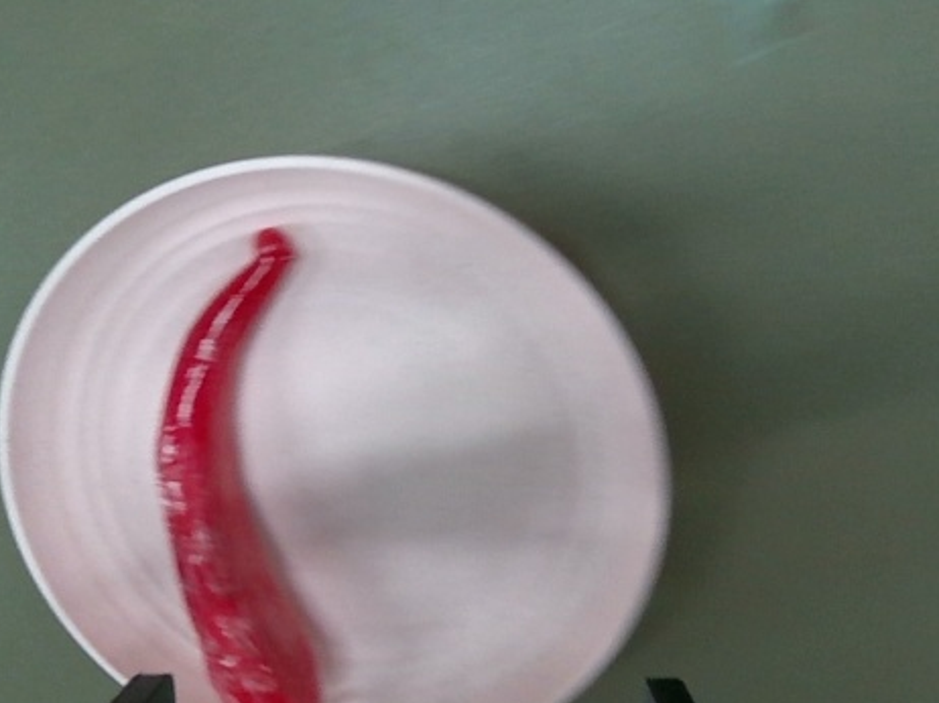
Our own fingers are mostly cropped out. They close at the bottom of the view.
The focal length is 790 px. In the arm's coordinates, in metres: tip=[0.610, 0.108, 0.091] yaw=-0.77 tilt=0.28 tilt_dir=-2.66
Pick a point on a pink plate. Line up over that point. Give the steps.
Pink plate: pixel (474, 490)
Going straight down, the gripper lands at: (453, 494)
Error right in the image: about 0.007 m
Error up in the image: about 0.001 m
Image right, in the arm's axes = (cos(yaw), sin(yaw)) = (cos(-0.77), sin(-0.77)) = (0.718, -0.696)
Image up, in the arm's axes = (-sin(yaw), cos(yaw)) = (0.696, 0.718)
Move = error right * image right + error up * image up = 0.007 * (0.718, -0.696) + 0.001 * (0.696, 0.718) = (0.006, -0.004) m
New position = tip + move = (0.610, 0.108) + (0.006, -0.004) = (0.616, 0.104) m
Distance to move = sqrt(0.006^2 + (-0.004)^2) = 0.007 m
Lined up already (within 0.02 m)? 0.007 < 0.02, so yes
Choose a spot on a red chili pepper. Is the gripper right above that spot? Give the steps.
Red chili pepper: pixel (222, 508)
Going straight down, the gripper lands at: (453, 494)
Error right in the image: about -0.069 m
Error up in the image: about 0.002 m
Image right, in the arm's axes = (cos(yaw), sin(yaw)) = (cos(-0.77), sin(-0.77)) = (0.718, -0.696)
Image up, in the arm's axes = (-sin(yaw), cos(yaw)) = (0.696, 0.718)
Move = error right * image right + error up * image up = -0.069 * (0.718, -0.696) + 0.002 * (0.696, 0.718) = (-0.048, 0.049) m
New position = tip + move = (0.610, 0.108) + (-0.048, 0.049) = (0.562, 0.157) m
Distance to move = sqrt((-0.048)^2 + 0.049^2) = 0.069 m
Lined up (within 0.02 m)? 0.069 >= 0.02, so no
